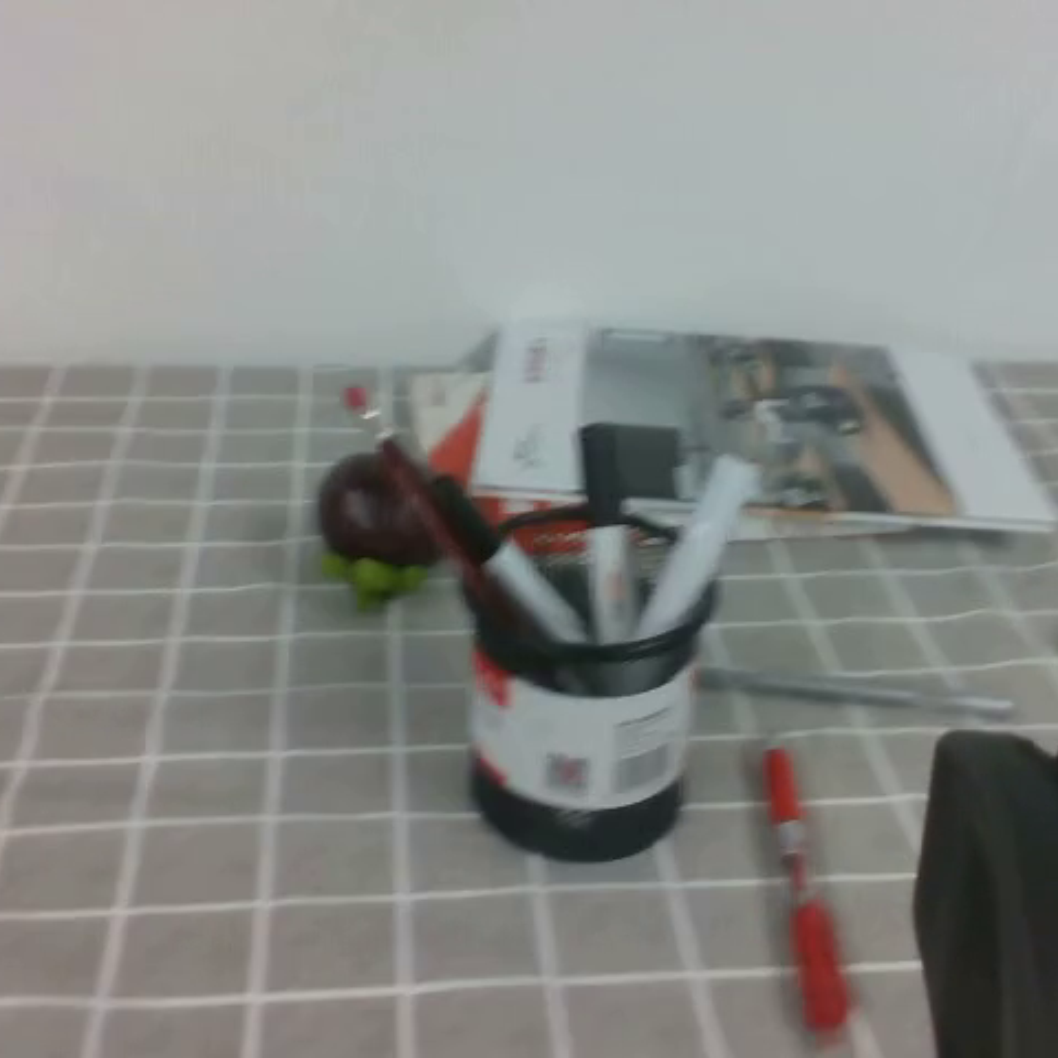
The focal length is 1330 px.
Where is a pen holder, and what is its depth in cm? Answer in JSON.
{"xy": [580, 726], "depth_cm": 45.3}
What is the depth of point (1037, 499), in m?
0.66
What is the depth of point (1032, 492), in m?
0.67
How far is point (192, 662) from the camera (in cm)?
58.1
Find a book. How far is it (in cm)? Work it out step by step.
Pixel: (869, 439)
Edge pixels: (409, 407), (1024, 460)
Size in the image = √((1024 − 409)² + (460 − 407)²) = 617 px
True size ≈ 33.4 cm
Distance = focal length × true size ÷ size in the image = 1330 × 33.4 ÷ 617 = 72.0 cm
